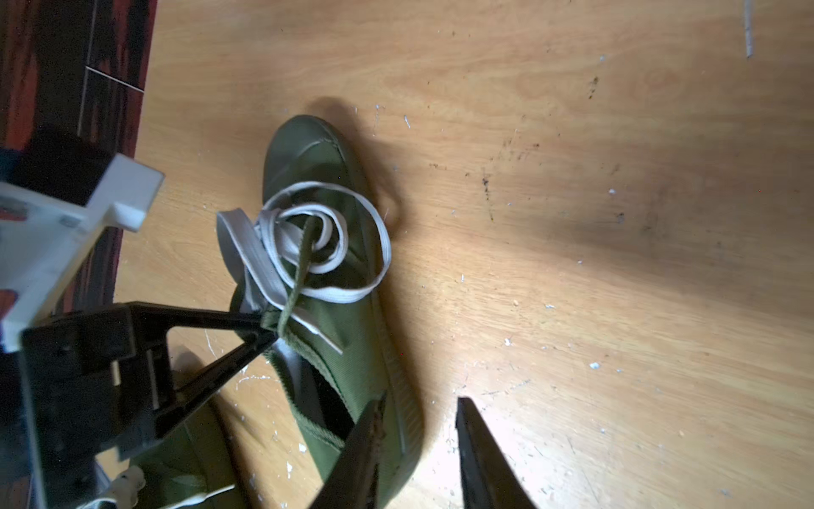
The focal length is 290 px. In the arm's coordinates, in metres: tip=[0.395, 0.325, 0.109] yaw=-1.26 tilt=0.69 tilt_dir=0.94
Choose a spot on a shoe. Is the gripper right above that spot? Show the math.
Shoe: pixel (306, 260)
Spot straight below the gripper: (478, 349)
Offset right in the picture ≈ -0.077 m
Offset up in the picture ≈ 0.051 m
Picture right, in the arm's axes = (cos(yaw), sin(yaw)) = (cos(-1.26), sin(-1.26)) = (0.306, -0.952)
Picture up, in the arm's axes = (-sin(yaw), cos(yaw)) = (0.952, 0.306)
Move = offset right × picture right + offset up × picture up = -0.077 × (0.306, -0.952) + 0.051 × (0.952, 0.306) = (0.025, 0.089) m
Target = tip + move = (0.395, 0.325) + (0.025, 0.089) = (0.420, 0.414) m
Distance to move = √(0.025² + 0.089²) = 0.092 m
Lined up (within 0.02 m)? 0.092 ≥ 0.02, so no
